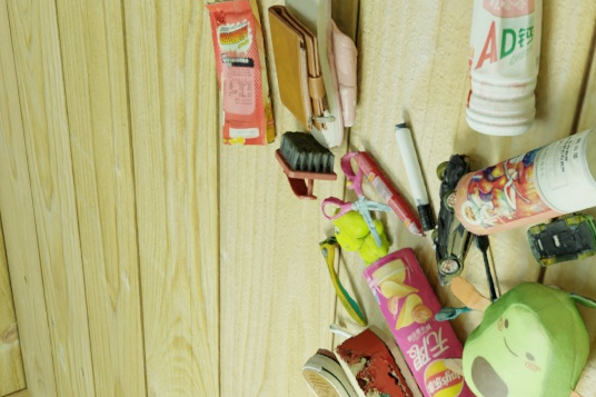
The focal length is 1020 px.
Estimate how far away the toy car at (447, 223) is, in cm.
112.3
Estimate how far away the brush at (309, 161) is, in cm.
134.9
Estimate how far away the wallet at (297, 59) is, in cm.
122.4
